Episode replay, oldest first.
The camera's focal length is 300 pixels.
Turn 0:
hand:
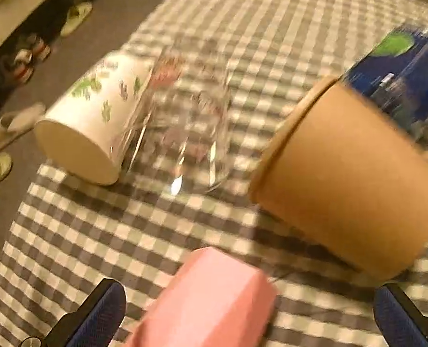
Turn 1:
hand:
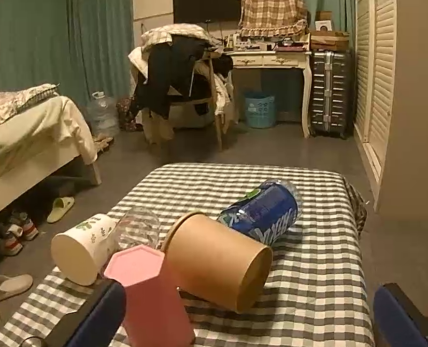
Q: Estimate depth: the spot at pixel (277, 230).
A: About 345 mm
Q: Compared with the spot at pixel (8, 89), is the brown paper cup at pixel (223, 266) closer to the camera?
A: Yep
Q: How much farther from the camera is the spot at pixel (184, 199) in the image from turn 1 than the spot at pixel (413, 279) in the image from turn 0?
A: 352 mm
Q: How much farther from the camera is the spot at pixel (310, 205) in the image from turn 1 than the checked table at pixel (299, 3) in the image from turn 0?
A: 156 mm
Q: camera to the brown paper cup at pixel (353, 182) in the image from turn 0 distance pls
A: About 117 mm
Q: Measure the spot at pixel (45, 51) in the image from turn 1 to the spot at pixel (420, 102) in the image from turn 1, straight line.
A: About 3558 mm
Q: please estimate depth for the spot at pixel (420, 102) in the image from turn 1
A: About 980 mm
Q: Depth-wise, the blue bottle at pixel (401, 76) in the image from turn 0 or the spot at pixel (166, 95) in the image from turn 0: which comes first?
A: The blue bottle at pixel (401, 76) in the image from turn 0
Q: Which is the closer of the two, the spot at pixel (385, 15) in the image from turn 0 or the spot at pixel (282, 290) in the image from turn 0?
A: The spot at pixel (282, 290) in the image from turn 0
